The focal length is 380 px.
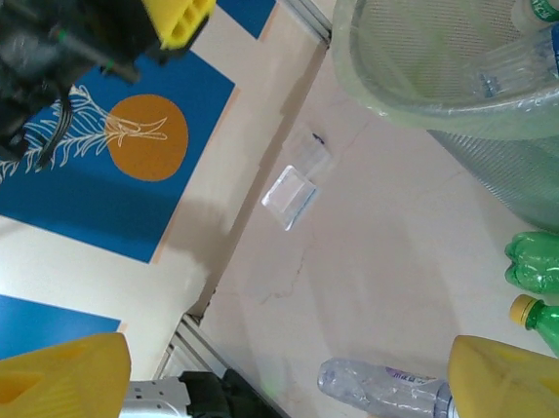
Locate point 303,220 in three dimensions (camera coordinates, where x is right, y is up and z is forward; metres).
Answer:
(0.044, -0.021, 0.691)

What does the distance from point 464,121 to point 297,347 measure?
458mm

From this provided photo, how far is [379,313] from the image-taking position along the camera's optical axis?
1.682 ft

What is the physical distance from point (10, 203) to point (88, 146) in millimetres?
150

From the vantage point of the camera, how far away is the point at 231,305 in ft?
2.431

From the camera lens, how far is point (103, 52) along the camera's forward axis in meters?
0.228

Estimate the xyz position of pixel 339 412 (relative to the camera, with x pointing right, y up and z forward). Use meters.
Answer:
(0.080, -0.268, 0.495)

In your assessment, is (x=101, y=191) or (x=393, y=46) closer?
(x=393, y=46)

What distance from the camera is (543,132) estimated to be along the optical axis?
0.210 m

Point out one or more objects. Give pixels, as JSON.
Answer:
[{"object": "small clear plastic bag", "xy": [291, 193]}]

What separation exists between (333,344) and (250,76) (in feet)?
1.892

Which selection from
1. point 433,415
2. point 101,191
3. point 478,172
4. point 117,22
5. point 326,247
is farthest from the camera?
point 101,191

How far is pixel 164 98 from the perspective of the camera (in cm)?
72.9

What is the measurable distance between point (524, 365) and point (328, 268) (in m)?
0.537

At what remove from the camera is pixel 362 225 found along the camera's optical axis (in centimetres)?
59.2

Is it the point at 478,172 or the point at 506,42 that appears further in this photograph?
the point at 506,42

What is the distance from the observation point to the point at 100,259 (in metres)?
0.712

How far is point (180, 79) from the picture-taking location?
74.1 centimetres
